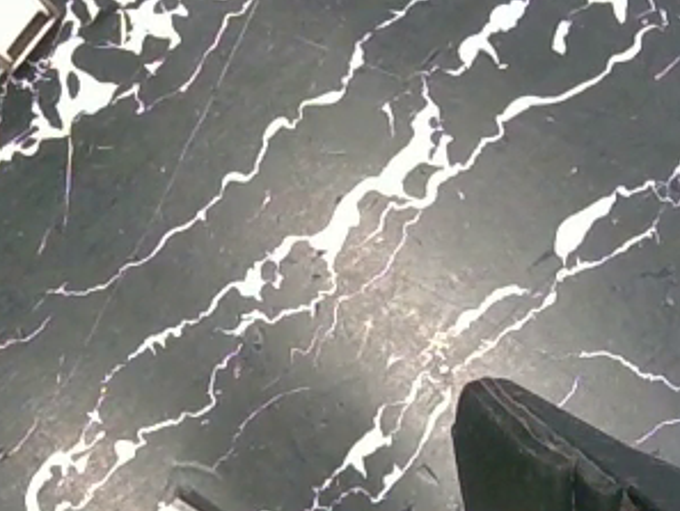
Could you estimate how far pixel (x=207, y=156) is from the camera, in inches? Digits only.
12.0
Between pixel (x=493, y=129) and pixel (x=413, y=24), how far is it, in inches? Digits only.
1.8
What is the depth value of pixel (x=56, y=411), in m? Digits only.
0.292
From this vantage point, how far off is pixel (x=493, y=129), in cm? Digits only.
30.8
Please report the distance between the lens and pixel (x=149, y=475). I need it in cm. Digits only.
29.0
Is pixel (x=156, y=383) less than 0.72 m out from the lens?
Yes
